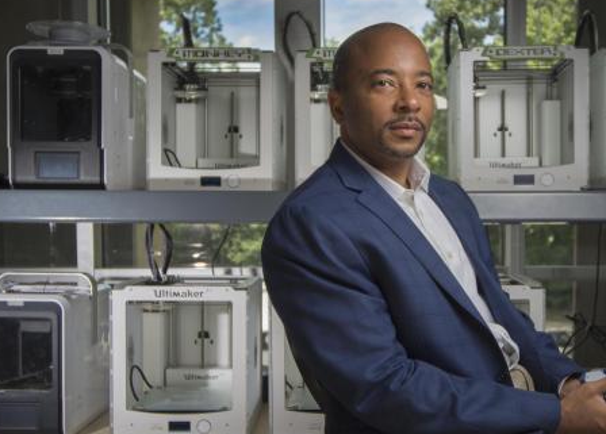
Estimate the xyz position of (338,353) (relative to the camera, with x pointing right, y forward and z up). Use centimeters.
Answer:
(5, 119, -21)

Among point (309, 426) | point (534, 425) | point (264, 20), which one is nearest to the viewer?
point (534, 425)

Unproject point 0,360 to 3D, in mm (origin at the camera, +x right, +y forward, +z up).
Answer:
(-765, 1995, -363)

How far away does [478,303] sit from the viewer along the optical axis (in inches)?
57.8

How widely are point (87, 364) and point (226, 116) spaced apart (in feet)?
2.61

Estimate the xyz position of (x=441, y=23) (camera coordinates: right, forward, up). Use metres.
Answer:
(0.56, 3.22, 0.78)

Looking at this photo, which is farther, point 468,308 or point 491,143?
point 491,143

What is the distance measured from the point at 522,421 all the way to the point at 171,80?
4.54 feet

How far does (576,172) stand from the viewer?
78.9 inches

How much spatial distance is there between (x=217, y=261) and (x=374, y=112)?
2081 mm

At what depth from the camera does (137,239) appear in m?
3.43

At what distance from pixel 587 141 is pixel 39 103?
4.59 feet

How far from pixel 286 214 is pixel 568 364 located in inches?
24.7

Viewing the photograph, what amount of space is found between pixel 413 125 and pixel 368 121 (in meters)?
0.08

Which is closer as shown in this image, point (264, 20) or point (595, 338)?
point (595, 338)

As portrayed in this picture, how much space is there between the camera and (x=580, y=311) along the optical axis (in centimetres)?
305

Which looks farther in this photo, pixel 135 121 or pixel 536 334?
pixel 135 121

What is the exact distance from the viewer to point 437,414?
1.16 m

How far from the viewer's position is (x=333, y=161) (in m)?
1.40

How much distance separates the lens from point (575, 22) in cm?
313

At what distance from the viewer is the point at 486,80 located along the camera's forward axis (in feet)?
7.43

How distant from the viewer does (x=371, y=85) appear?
137 cm

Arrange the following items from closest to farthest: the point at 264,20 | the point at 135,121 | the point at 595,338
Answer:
the point at 135,121 < the point at 595,338 < the point at 264,20
